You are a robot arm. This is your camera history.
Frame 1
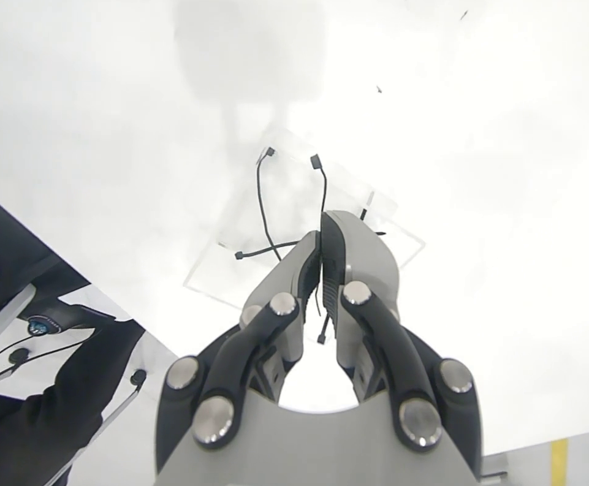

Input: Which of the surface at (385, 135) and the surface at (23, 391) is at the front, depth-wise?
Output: The surface at (385, 135)
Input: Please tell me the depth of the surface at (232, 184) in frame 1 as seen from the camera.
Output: 168mm
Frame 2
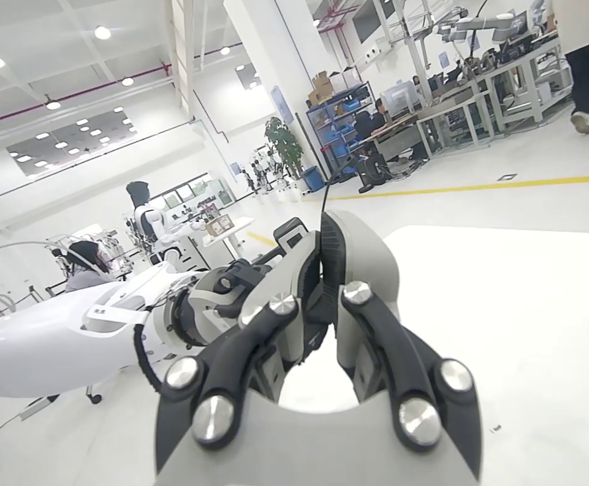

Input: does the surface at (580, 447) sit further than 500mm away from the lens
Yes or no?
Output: No
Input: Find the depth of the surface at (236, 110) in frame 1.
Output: 145mm
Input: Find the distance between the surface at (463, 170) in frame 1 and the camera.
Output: 151mm
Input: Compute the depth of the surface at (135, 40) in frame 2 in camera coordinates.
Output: 5320mm
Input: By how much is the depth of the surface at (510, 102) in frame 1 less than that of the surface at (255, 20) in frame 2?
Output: 3785mm
